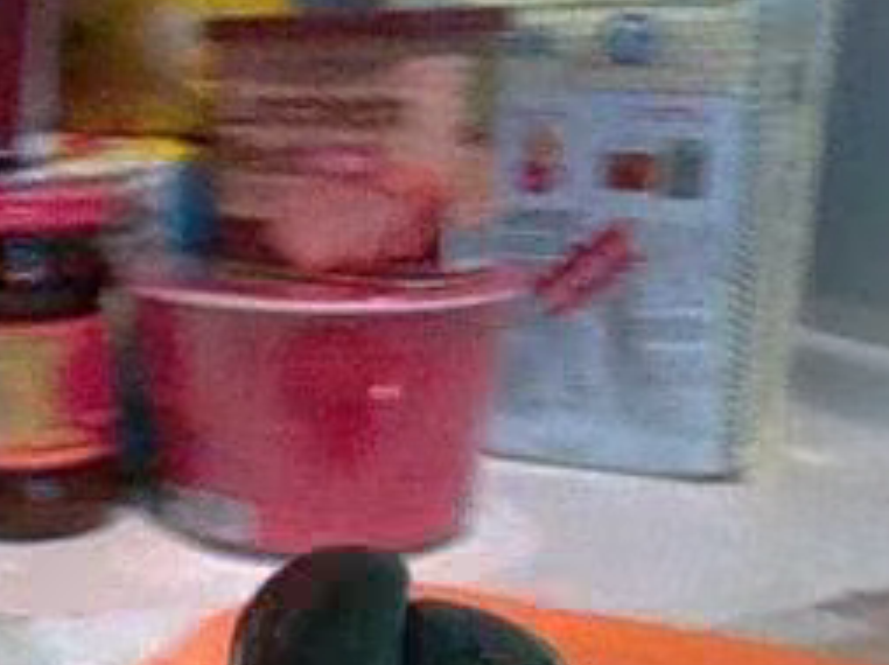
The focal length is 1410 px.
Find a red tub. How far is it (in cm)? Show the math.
Position in the image: (320, 414)
Endpoints: (157, 421), (489, 414)
Apparent size = √((489 - 157)² + (421 - 414)²) = 332 px
Actual size ≈ 10.6 cm
Distance from the camera = focal length · actual size / apparent size = 1410 · 10.6 / 332 = 45.0 cm
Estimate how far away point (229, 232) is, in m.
0.462
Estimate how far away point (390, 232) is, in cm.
42.0
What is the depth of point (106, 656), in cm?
37.5
